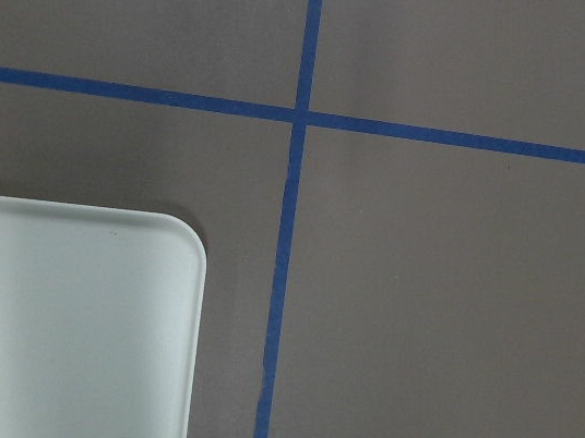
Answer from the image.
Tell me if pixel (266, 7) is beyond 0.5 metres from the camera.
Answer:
nope
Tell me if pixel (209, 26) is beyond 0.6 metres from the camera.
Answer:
nope
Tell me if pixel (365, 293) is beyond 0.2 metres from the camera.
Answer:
yep
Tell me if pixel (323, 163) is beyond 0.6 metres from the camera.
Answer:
nope
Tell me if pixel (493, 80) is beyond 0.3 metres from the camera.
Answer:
yep
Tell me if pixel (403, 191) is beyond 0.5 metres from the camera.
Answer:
nope
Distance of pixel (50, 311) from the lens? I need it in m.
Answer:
0.342 metres from the camera.
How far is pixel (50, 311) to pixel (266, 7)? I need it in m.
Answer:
Just about 0.259 metres.
